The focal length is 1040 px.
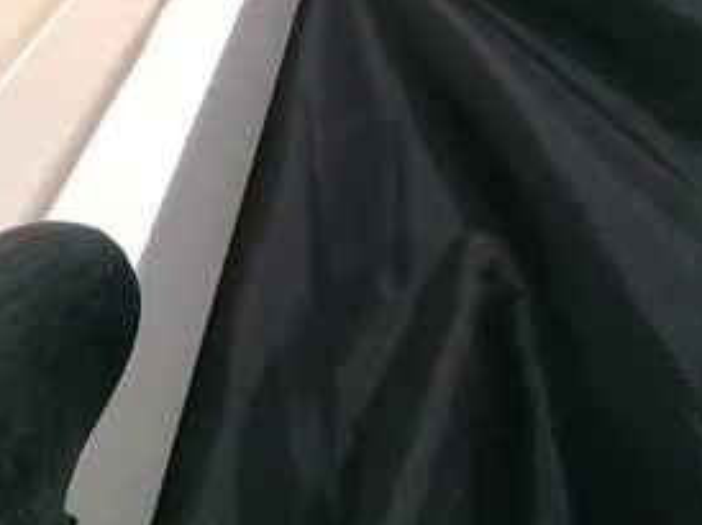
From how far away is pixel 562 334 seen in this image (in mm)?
186

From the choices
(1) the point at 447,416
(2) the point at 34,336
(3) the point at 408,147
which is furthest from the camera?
(3) the point at 408,147

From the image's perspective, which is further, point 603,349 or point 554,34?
point 554,34

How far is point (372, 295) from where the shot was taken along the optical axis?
0.207m

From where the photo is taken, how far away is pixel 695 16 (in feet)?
0.893

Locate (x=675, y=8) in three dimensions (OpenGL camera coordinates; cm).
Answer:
(8.9, 7.0, -27.7)

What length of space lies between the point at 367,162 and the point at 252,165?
0.027 metres

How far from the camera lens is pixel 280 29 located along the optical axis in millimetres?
285

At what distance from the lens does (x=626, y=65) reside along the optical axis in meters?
0.261

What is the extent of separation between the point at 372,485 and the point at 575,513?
0.031 meters

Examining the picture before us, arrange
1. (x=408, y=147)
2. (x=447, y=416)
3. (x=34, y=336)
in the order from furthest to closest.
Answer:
(x=408, y=147)
(x=447, y=416)
(x=34, y=336)

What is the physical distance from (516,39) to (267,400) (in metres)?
0.142

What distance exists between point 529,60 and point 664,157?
56 mm

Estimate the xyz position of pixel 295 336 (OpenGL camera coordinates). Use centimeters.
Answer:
(-1.1, -1.4, -19.9)

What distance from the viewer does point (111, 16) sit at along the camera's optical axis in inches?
11.81

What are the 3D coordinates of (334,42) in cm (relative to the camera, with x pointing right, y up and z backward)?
(-0.5, 6.5, -29.7)

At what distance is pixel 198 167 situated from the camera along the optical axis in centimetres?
20.8

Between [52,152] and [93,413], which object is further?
[52,152]

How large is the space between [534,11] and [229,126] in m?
0.112

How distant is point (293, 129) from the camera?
25.9cm

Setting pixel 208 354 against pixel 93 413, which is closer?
pixel 93 413

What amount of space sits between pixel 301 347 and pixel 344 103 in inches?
3.63

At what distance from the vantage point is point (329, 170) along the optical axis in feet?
0.803
